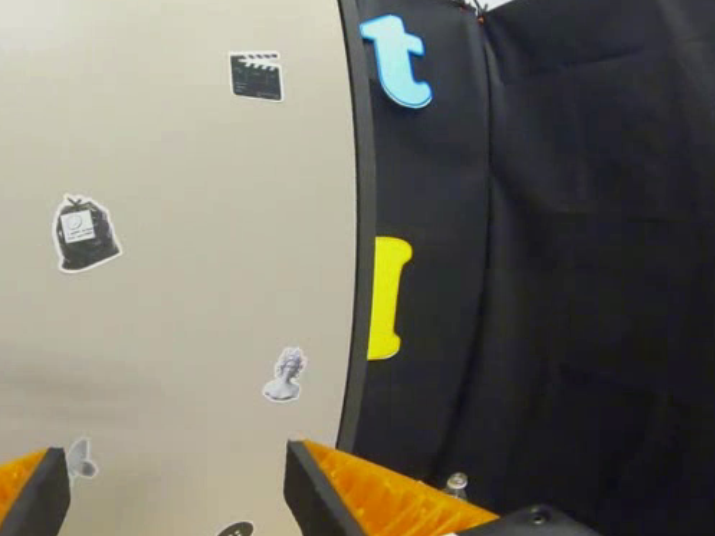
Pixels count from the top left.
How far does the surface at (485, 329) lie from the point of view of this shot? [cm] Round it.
117 cm
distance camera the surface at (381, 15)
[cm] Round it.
102 cm
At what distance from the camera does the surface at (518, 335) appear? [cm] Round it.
112 cm
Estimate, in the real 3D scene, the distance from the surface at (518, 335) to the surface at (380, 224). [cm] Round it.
47 cm
